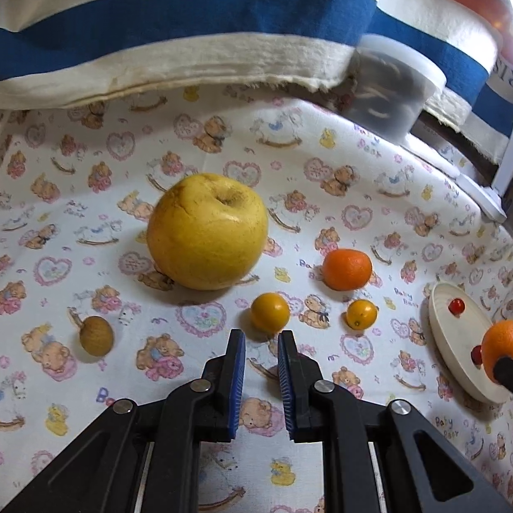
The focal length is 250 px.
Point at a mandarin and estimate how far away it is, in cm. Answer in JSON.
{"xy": [345, 268], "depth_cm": 22.2}
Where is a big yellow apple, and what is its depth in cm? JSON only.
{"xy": [208, 227], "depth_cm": 15.1}
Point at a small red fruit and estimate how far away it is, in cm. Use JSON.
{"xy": [456, 306], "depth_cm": 28.1}
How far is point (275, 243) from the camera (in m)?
0.266
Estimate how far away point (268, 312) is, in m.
0.170
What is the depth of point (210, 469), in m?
0.105
